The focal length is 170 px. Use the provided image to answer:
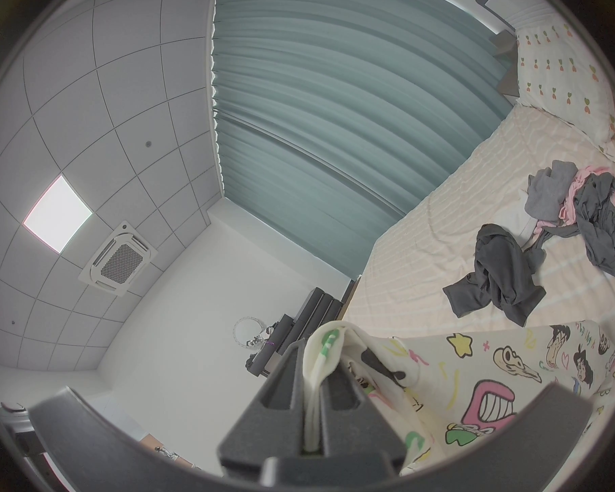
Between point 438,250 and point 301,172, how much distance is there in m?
1.628

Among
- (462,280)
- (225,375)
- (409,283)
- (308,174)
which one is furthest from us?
(225,375)

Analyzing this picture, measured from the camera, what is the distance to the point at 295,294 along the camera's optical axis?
9.806ft

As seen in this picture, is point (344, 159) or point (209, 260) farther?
point (209, 260)

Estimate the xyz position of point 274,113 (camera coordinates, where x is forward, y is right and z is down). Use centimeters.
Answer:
(148.8, -32.8, -132.2)

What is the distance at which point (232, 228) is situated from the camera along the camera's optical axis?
2.930 meters

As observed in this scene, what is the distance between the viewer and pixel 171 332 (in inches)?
88.69

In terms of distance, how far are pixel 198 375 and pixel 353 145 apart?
368.4 cm

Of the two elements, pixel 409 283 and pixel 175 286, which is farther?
pixel 175 286

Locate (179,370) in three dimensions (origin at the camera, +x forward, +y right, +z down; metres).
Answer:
(2.022, -2.065, 1.990)

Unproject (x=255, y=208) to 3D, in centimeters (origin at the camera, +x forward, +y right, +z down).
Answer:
(292.6, -90.1, -64.4)

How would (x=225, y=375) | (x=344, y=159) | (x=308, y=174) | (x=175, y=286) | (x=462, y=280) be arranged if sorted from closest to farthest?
(x=462, y=280) < (x=344, y=159) < (x=308, y=174) < (x=225, y=375) < (x=175, y=286)

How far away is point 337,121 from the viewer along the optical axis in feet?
4.245

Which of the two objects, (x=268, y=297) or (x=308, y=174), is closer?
(x=308, y=174)

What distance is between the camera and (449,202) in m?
0.791

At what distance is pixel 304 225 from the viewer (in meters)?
2.593

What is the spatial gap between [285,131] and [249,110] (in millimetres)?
508

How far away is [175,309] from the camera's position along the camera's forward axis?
2428 mm

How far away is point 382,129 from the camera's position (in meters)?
1.174

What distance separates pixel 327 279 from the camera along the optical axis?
292.3 cm

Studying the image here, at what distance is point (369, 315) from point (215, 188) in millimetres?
3094

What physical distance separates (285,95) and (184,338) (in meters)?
3.536

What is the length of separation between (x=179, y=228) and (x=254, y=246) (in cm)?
131.9
